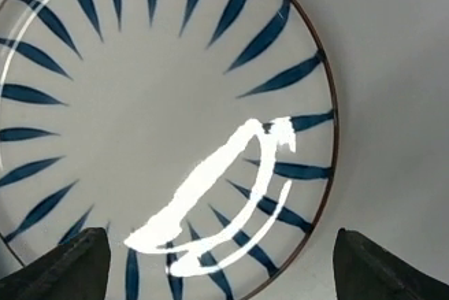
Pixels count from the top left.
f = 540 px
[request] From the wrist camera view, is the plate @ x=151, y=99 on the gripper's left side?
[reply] Yep.
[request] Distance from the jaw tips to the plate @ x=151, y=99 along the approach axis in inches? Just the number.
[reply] 5.0
